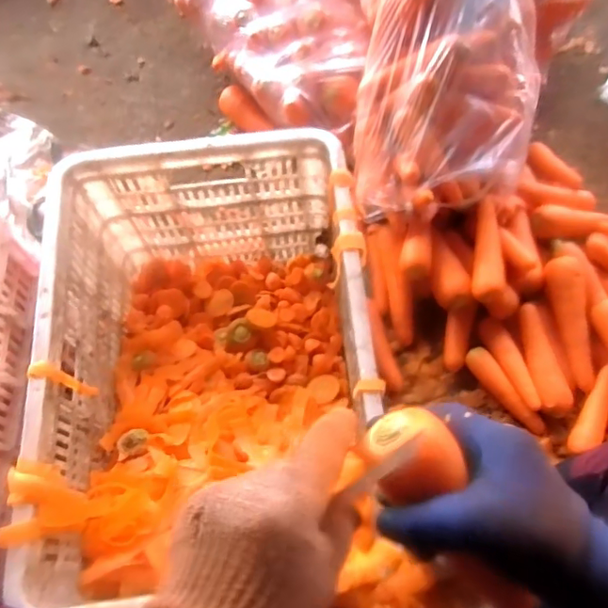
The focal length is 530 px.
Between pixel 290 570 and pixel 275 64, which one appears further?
pixel 275 64

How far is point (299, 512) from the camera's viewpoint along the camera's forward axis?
0.26 metres

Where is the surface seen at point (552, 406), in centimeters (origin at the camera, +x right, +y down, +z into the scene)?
(37.8, 15.6, 77.5)

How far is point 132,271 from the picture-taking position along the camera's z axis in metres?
0.82

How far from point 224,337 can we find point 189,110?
1.679 feet

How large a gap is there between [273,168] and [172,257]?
228 mm

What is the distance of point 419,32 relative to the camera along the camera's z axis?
780 mm

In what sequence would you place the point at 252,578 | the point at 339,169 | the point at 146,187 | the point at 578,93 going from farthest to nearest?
the point at 578,93 → the point at 146,187 → the point at 339,169 → the point at 252,578

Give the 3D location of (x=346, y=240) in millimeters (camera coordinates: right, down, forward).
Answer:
(50, -71, 613)

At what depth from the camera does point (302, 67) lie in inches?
35.34

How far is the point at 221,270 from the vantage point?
0.87 metres

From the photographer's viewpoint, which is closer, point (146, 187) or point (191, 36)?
point (146, 187)

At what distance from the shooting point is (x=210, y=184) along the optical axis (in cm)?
73.7

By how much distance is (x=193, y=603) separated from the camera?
249 millimetres

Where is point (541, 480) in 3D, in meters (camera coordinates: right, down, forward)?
(0.135, 0.100, 0.286)

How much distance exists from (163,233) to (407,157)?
373 millimetres

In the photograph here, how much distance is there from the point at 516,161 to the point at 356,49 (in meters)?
0.33

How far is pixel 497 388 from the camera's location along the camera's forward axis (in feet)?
2.57

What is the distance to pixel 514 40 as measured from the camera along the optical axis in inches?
31.01

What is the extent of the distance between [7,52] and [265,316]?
88.2 centimetres

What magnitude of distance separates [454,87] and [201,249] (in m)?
0.44

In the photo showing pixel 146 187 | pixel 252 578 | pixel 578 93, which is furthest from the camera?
pixel 578 93
